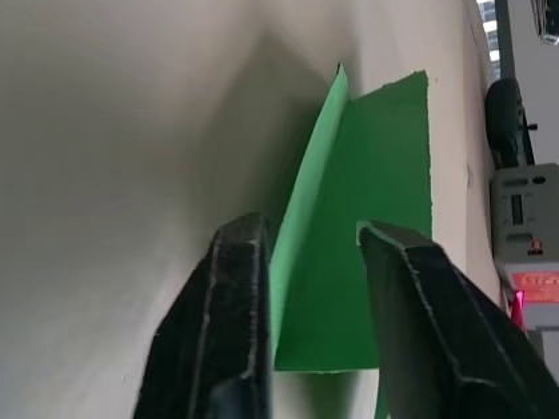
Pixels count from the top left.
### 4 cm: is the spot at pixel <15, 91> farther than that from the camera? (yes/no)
Yes

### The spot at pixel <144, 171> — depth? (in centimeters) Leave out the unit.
10.2

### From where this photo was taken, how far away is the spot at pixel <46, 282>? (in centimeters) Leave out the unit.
8.1

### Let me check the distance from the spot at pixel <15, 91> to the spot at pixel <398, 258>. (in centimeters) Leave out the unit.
6.3

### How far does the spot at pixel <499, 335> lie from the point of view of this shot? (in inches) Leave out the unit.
2.6

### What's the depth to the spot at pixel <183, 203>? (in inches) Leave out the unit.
4.4

